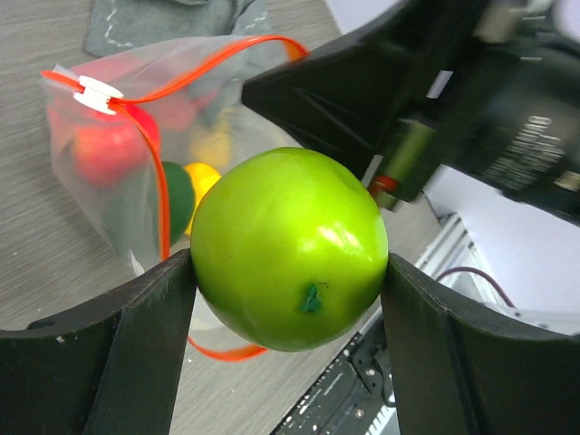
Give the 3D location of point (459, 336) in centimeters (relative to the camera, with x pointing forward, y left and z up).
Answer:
(7.4, -3.6, -2.5)

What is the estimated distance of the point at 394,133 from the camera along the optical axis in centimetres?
13.8

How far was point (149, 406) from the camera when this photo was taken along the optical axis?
3.84 inches

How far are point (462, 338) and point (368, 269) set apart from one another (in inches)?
1.89

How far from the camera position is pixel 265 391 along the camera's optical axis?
0.409 metres

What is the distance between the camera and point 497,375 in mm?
61

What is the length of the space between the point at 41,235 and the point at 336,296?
1.028 feet

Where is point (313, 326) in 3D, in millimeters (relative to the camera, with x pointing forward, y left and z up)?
(118, -8, -36)

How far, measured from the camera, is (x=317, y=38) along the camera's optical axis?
1.943 ft

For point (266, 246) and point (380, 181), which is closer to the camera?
point (266, 246)

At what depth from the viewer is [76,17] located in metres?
0.374

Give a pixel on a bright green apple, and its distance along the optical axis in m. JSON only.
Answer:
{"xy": [288, 245], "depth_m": 0.112}

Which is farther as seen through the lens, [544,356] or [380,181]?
[380,181]

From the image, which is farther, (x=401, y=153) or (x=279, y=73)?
(x=279, y=73)

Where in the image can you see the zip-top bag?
(100, 182)

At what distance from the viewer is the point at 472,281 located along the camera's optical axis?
708mm

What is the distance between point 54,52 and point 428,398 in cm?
43.7

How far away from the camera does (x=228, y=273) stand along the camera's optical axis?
11.7 cm

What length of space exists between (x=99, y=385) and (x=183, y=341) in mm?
57
